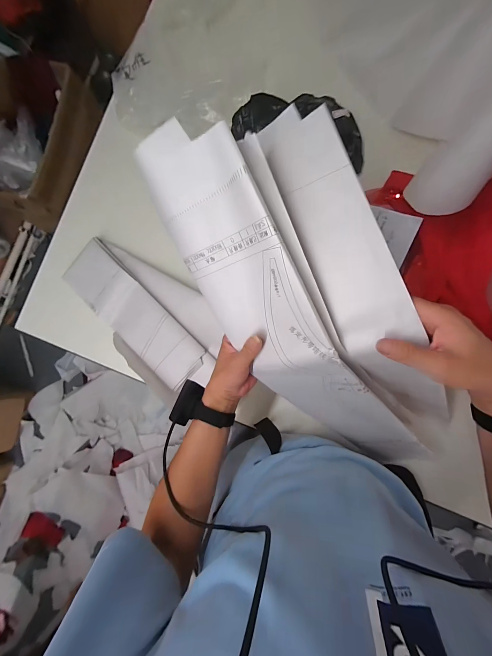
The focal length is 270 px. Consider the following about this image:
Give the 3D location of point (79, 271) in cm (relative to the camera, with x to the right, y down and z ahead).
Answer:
(-39.1, -13.3, 62.8)

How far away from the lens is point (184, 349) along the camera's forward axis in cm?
59.5

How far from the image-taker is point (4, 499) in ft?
5.533

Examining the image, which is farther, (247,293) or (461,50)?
(461,50)

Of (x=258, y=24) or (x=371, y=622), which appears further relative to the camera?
(x=258, y=24)

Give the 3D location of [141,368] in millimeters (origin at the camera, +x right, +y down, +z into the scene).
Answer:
(-240, 94, 617)

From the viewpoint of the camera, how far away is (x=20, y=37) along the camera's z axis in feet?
4.152

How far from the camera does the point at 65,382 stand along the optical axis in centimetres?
158.3

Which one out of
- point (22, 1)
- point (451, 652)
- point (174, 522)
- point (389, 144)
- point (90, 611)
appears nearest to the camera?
point (451, 652)

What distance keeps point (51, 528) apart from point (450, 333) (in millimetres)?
2224

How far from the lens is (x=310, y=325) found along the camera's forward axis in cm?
30.4

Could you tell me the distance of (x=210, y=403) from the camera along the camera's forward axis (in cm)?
39.8

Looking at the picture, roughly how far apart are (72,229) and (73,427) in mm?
1351

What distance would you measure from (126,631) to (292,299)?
32.9cm

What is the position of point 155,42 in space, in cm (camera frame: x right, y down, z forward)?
(-23.4, -74.3, 69.6)

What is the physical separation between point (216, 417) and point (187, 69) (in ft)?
2.771

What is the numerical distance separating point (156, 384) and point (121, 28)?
1.844 metres

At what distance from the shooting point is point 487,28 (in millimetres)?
449

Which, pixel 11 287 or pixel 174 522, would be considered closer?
pixel 174 522

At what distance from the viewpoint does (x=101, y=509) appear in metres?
1.564

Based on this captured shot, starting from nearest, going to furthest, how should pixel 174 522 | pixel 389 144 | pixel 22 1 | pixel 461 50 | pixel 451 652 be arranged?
pixel 451 652
pixel 174 522
pixel 461 50
pixel 389 144
pixel 22 1

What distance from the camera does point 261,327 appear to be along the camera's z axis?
35.1 cm

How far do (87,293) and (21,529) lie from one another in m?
1.971
